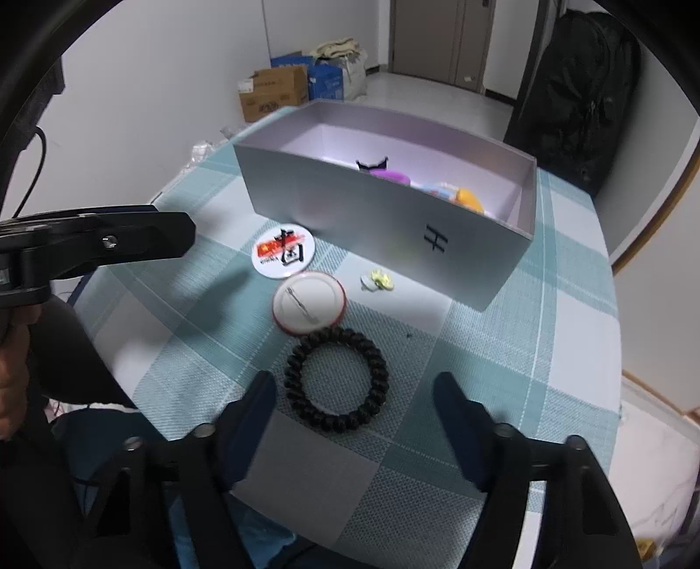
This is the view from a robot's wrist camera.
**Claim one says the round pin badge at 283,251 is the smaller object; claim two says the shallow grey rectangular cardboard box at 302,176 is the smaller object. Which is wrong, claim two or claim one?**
claim two

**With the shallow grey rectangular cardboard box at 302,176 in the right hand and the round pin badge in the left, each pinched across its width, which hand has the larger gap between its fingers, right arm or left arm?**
right arm

